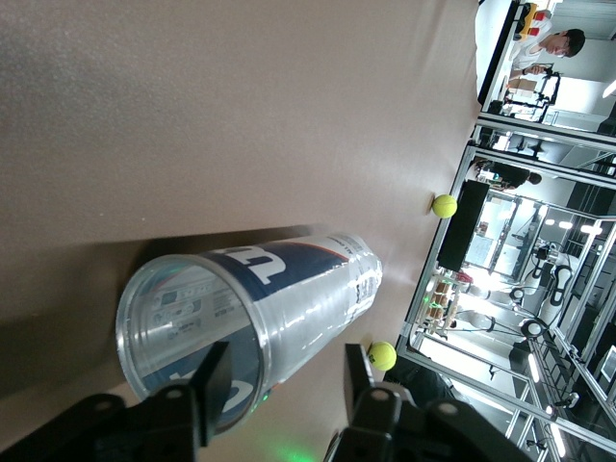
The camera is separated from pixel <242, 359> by 19.2 centimetres.
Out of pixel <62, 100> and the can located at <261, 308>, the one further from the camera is the can located at <261, 308>.
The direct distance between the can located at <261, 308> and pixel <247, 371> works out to 5.4 centimetres.
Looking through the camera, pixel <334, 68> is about 27.3 centimetres away.
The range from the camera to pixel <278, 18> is 19.7 centimetres.
